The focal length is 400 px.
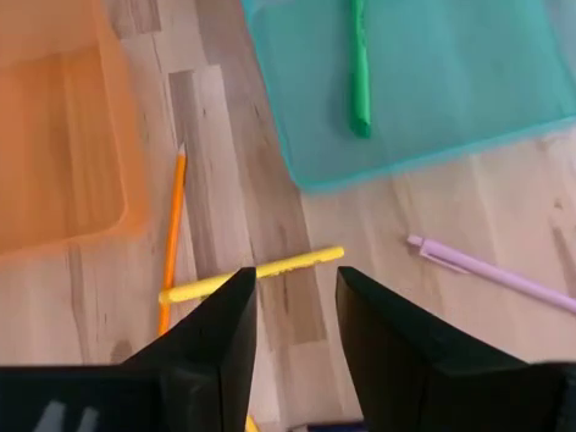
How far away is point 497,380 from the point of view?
46 mm

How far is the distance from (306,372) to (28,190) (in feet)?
0.850

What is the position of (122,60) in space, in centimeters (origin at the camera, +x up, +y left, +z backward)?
(12.8, 13.7, -31.6)

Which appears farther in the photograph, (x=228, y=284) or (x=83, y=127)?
(x=83, y=127)

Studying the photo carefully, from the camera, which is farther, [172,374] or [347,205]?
[347,205]

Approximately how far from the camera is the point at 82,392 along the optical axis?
0.034 m

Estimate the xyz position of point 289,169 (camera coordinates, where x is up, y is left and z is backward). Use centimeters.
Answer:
(3.7, -0.1, -31.1)

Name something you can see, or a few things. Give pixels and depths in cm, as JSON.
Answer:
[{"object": "yellow pen", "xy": [295, 262], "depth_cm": 28.8}]

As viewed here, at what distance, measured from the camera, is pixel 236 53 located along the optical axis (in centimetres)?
32.6

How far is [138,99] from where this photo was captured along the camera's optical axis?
318mm

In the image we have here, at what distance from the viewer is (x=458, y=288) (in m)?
0.299

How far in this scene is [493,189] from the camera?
1.025ft

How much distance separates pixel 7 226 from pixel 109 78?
0.472 ft

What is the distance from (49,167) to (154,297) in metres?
0.137

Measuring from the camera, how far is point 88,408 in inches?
1.35

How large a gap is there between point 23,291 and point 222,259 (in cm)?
15.7

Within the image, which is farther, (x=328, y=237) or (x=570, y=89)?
(x=570, y=89)

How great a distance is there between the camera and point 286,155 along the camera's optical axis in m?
0.312
